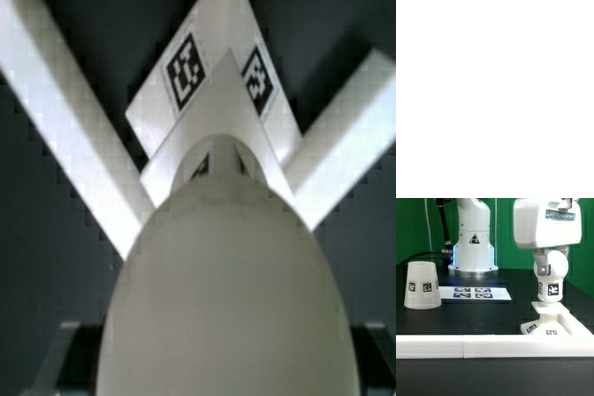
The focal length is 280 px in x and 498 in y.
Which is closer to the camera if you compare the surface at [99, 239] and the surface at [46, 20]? the surface at [46, 20]
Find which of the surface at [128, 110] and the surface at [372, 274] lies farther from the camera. the surface at [372, 274]
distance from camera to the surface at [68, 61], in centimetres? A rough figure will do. 17cm
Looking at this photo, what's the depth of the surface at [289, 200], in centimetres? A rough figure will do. 15cm
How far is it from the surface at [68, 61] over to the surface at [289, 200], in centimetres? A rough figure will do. 14cm
